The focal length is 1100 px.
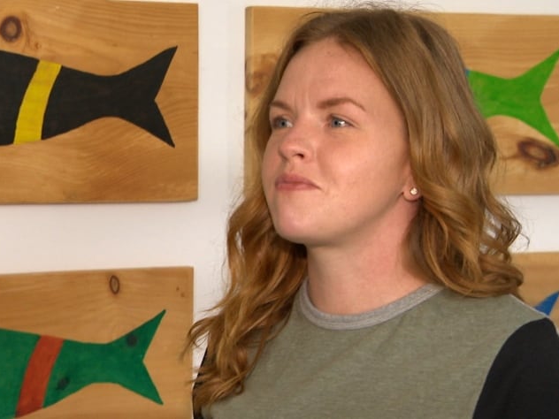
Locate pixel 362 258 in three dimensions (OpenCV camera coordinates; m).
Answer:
(0.10, 0.06, 1.40)

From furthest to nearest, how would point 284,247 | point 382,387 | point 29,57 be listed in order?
1. point 29,57
2. point 284,247
3. point 382,387

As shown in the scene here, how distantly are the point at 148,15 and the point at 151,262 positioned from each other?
44 cm

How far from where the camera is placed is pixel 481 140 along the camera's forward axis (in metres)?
1.43

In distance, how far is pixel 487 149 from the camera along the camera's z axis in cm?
145

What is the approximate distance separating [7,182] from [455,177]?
0.83 m

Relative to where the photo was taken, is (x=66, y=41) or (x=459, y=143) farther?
(x=66, y=41)

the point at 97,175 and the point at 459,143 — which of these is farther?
the point at 97,175

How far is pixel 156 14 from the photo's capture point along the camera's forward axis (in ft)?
6.38

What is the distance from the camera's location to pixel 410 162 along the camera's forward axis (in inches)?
54.6

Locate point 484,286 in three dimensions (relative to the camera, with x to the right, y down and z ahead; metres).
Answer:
(0.25, 0.10, 1.36)

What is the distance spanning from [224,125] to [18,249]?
432 millimetres

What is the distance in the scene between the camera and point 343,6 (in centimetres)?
202

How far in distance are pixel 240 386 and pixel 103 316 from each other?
54 centimetres

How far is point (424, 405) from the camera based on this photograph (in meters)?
1.29

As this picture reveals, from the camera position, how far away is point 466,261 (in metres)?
1.38

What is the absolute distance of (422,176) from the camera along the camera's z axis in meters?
1.38

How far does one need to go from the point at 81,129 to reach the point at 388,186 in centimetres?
72

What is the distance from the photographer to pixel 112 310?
1.97 meters

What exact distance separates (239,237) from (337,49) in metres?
0.44

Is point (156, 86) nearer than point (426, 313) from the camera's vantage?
No

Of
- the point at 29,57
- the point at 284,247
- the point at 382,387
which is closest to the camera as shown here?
the point at 382,387

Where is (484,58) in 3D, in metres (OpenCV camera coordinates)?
(0.40, -0.30, 2.17)
